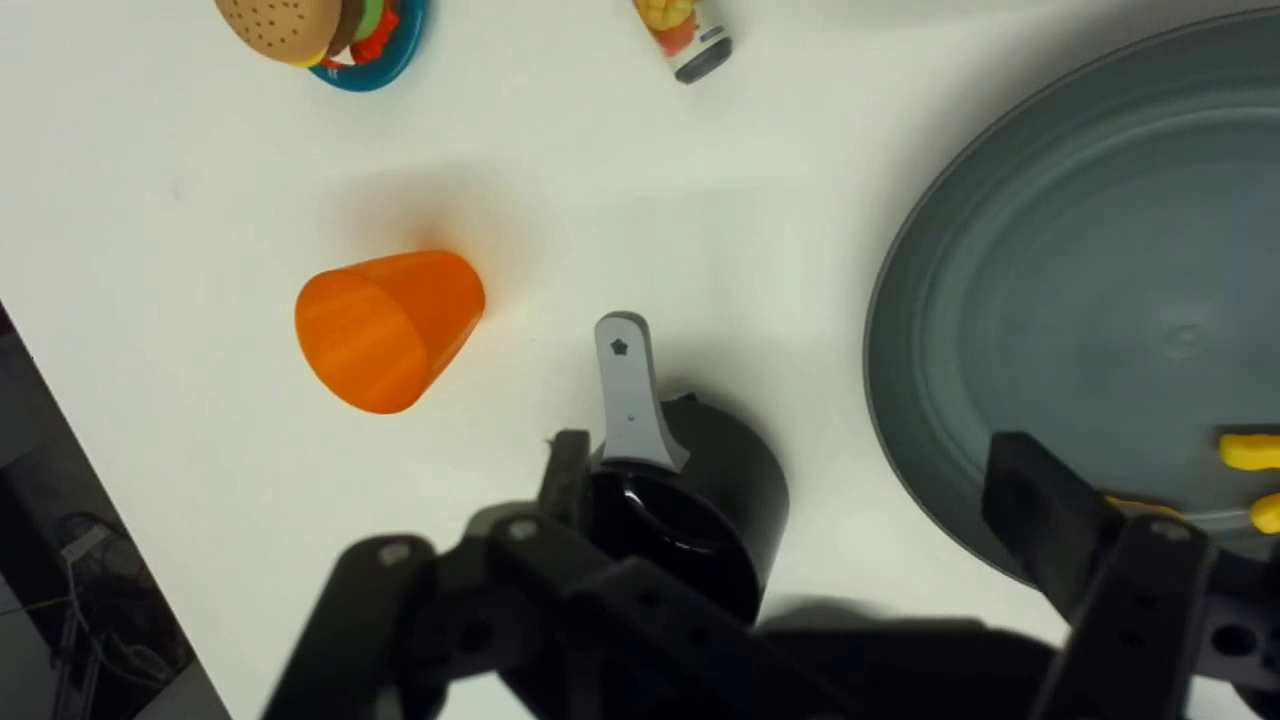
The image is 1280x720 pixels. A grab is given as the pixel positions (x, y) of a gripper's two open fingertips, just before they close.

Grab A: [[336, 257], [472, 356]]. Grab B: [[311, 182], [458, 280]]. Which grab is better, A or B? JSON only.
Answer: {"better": "A", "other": "slips"}

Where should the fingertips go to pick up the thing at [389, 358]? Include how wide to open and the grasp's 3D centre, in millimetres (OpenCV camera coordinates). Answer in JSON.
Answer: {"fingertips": [[344, 250], [444, 392]], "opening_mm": 90, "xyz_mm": [-131, -21, 389]}

